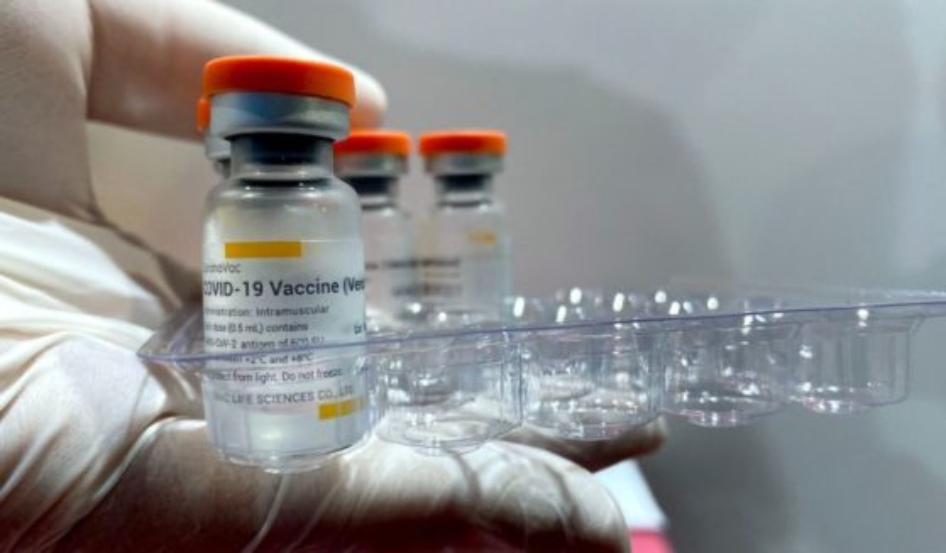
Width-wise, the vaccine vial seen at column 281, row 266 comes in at 1.5 cm.
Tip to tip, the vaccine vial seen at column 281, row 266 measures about 3.9 cm.
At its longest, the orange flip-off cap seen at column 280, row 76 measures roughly 1.4 cm.
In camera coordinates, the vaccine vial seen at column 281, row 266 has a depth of 8.5 cm.
